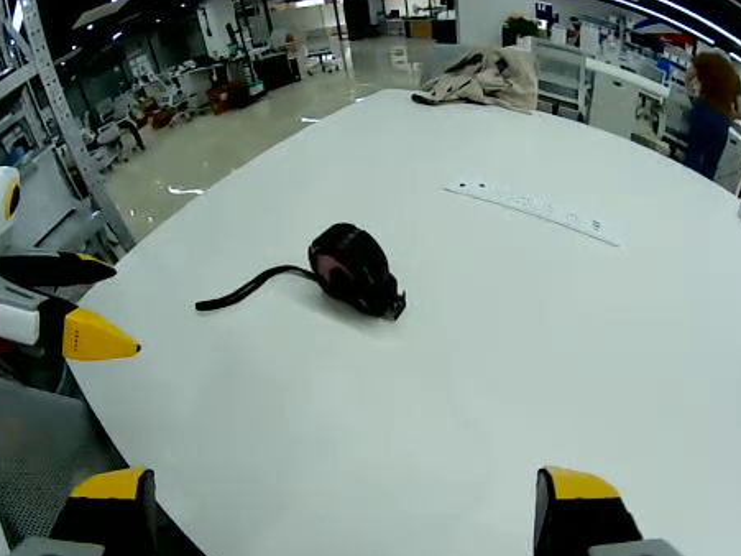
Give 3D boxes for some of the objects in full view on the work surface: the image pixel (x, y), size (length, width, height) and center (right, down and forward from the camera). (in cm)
1. black tape measure: [347, 262], [22.6, 5.3, 8.4], [-7.9, 0.6, 36.1] cm

